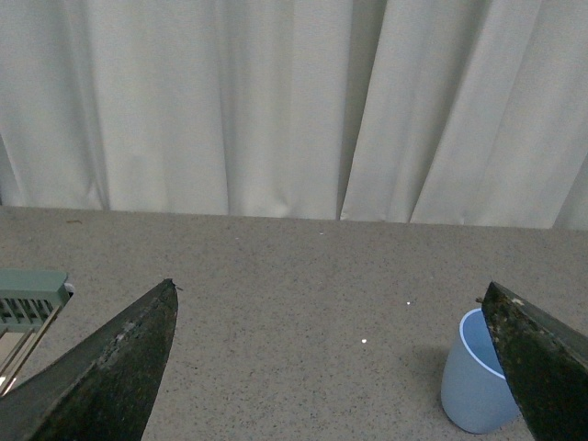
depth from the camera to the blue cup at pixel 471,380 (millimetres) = 310
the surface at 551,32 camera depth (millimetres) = 490
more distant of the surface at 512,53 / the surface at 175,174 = surface at 175,174
